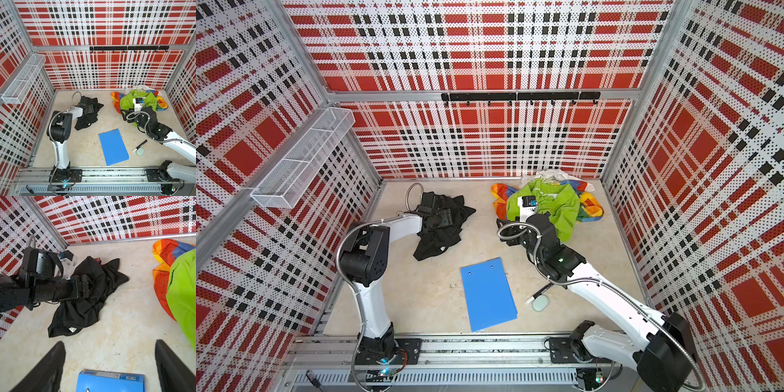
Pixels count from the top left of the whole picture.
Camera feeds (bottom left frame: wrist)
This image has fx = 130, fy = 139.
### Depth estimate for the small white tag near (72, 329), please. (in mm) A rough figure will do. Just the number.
406

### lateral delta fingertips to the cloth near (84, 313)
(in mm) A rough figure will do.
left 78

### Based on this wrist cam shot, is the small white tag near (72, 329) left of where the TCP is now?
Yes

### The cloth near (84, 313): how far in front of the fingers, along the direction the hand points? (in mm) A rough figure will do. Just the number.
243

